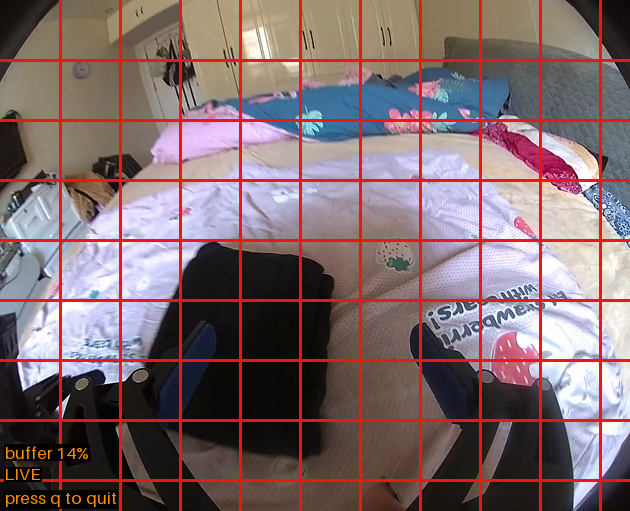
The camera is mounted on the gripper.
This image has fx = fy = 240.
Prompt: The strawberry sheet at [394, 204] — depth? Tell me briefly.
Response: 418 millimeters.

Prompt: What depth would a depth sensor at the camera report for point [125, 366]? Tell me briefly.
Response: Estimated at 254 millimeters.

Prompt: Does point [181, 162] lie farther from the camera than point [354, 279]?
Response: Yes.

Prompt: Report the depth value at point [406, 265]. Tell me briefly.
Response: 312 millimeters, roughly.

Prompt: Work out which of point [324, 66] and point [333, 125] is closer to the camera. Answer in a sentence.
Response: That would be point [333, 125].

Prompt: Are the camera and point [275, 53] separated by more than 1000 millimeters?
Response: Yes.

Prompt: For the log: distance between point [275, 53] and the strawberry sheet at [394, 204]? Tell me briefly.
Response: ~2387 millimeters

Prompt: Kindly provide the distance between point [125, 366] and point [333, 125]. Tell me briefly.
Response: 899 millimeters

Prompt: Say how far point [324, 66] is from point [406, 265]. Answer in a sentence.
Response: It's about 2490 millimeters.

